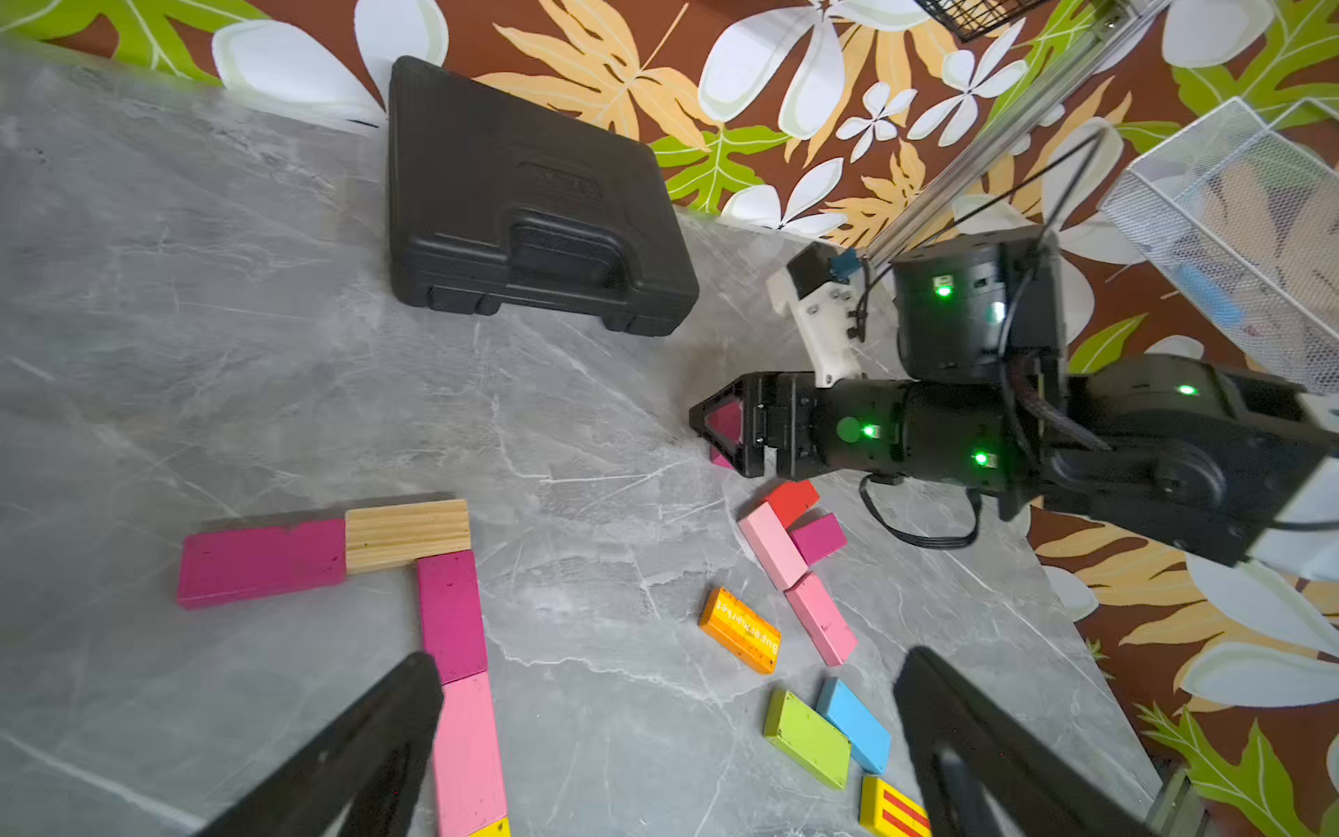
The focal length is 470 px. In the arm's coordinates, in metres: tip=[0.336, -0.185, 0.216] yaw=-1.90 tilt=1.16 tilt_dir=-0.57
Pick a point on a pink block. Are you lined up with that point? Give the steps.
Pink block: pixel (466, 755)
Where the gripper would land if it went straight down: (476, 735)
Error right in the picture ≈ -0.003 m
Error up in the picture ≈ -0.007 m
Picture right, in the arm's axes = (cos(yaw), sin(yaw)) = (cos(-1.90), sin(-1.90)) = (-0.323, -0.946)
Picture up, in the arm's axes = (-sin(yaw), cos(yaw)) = (0.946, -0.323)
Move = error right × picture right + error up × picture up = -0.003 × (-0.323, -0.946) + (-0.007) × (0.946, -0.323) = (-0.006, 0.005) m
Goal = tip + move = (0.336, -0.185) + (-0.006, 0.005) = (0.330, -0.180) m
Length of the move = √((-0.006)² + 0.005²) = 0.008 m
Lined up (within 0.02 m)? 0.008 < 0.02, so yes
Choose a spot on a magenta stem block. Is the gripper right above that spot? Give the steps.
Magenta stem block: pixel (449, 616)
Where the gripper would land if it went straight down: (476, 735)
Error right in the picture ≈ -0.025 m
Error up in the picture ≈ 0.049 m
Picture right, in the arm's axes = (cos(yaw), sin(yaw)) = (cos(-1.90), sin(-1.90)) = (-0.323, -0.946)
Picture up, in the arm's axes = (-sin(yaw), cos(yaw)) = (0.946, -0.323)
Move = error right × picture right + error up × picture up = -0.025 × (-0.323, -0.946) + 0.049 × (0.946, -0.323) = (0.054, 0.008) m
Goal = tip + move = (0.336, -0.185) + (0.054, 0.008) = (0.390, -0.177) m
Length of the move = √(0.054² + 0.008²) = 0.055 m
Lined up (within 0.02 m)? 0.055 ≥ 0.02, so no
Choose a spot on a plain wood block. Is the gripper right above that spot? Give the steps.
Plain wood block: pixel (406, 536)
Where the gripper would land if it went straight down: (476, 735)
Error right in the picture ≈ -0.056 m
Error up in the picture ≈ 0.083 m
Picture right, in the arm's axes = (cos(yaw), sin(yaw)) = (cos(-1.90), sin(-1.90)) = (-0.323, -0.946)
Picture up, in the arm's axes = (-sin(yaw), cos(yaw)) = (0.946, -0.323)
Move = error right × picture right + error up × picture up = -0.056 × (-0.323, -0.946) + 0.083 × (0.946, -0.323) = (0.097, 0.026) m
Goal = tip + move = (0.336, -0.185) + (0.097, 0.026) = (0.433, -0.159) m
Length of the move = √(0.097² + 0.026²) = 0.100 m
Lined up (within 0.02 m)? 0.100 ≥ 0.02, so no
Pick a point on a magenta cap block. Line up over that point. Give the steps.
Magenta cap block: pixel (259, 562)
Where the gripper would land if it went straight down: (476, 735)
Error right in the picture ≈ -0.113 m
Error up in the picture ≈ 0.061 m
Picture right, in the arm's axes = (cos(yaw), sin(yaw)) = (cos(-1.90), sin(-1.90)) = (-0.323, -0.946)
Picture up, in the arm's axes = (-sin(yaw), cos(yaw)) = (0.946, -0.323)
Move = error right × picture right + error up × picture up = -0.113 × (-0.323, -0.946) + 0.061 × (0.946, -0.323) = (0.094, 0.087) m
Goal = tip + move = (0.336, -0.185) + (0.094, 0.087) = (0.430, -0.098) m
Length of the move = √(0.094² + 0.087²) = 0.128 m
Lined up before moving (within 0.02 m)? 0.128 ≥ 0.02, so no
